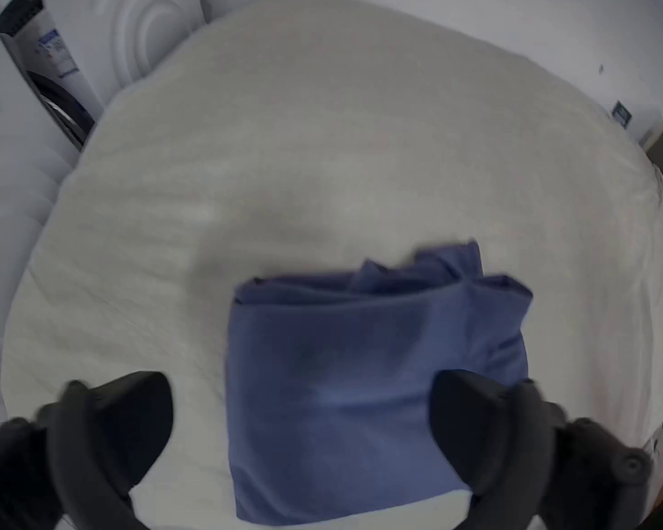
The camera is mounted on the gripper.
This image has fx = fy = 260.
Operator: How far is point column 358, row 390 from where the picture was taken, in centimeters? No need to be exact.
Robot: About 19 cm
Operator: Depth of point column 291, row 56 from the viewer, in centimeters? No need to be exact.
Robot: About 34 cm
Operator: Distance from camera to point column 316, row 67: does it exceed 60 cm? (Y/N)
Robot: N
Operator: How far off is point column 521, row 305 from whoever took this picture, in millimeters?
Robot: About 220 mm
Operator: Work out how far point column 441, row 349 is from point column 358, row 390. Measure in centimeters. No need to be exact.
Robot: About 8 cm
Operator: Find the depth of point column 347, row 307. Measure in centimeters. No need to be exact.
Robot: About 21 cm
